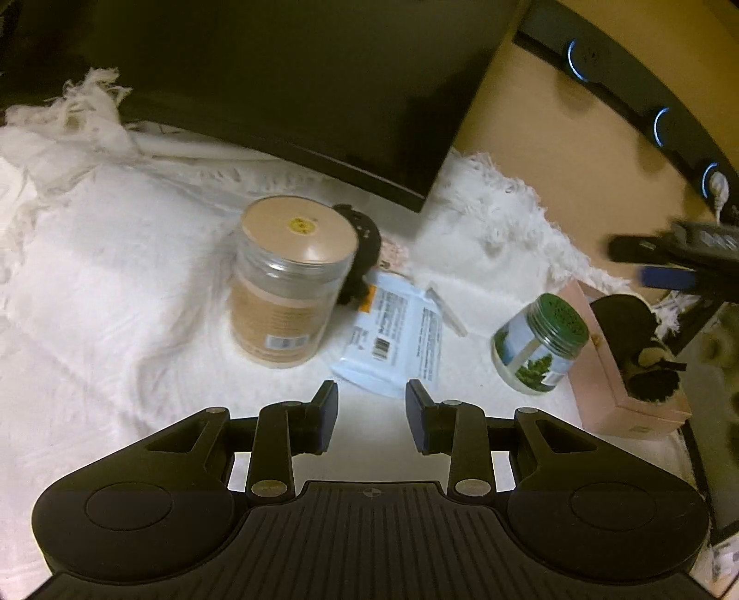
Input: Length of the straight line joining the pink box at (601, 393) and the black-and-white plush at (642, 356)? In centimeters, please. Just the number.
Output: 6.8
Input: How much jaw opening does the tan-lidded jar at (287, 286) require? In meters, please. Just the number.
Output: 0.068
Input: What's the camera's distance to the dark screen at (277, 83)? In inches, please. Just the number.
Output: 10.4
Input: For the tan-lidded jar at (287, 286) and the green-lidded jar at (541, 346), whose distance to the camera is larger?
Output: green-lidded jar
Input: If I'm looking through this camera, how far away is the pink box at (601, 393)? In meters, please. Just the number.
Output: 0.311
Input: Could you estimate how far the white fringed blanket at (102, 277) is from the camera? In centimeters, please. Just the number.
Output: 20.2
